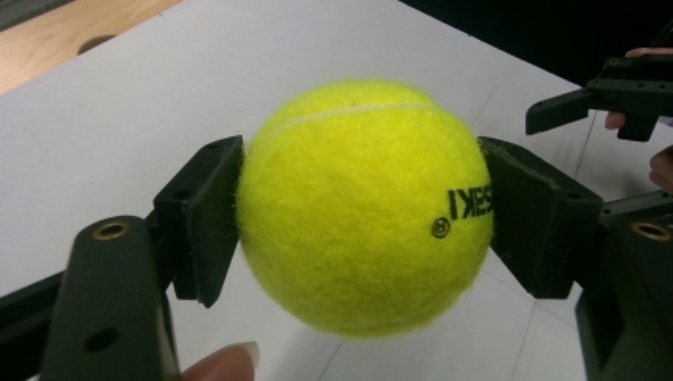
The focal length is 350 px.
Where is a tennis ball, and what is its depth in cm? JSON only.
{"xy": [365, 215], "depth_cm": 7.5}
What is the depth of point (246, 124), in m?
0.269
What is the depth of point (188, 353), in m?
0.181
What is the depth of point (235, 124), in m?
0.267
